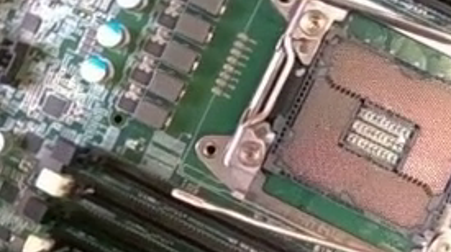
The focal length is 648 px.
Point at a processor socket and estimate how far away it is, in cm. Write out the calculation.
Position in the image: (373, 131)
Opposite edges: (344, 203), (406, 64)
Apparent span = √((406 - 344)² + (203 - 64)²) = 152 px
Physical span ≈ 4.9 cm
Depth = focal length · physical span / apparent span = 648 · 4.9 / 152 = 20.9 cm
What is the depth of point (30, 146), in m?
0.219
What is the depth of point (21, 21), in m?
0.217
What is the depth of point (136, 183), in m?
0.211
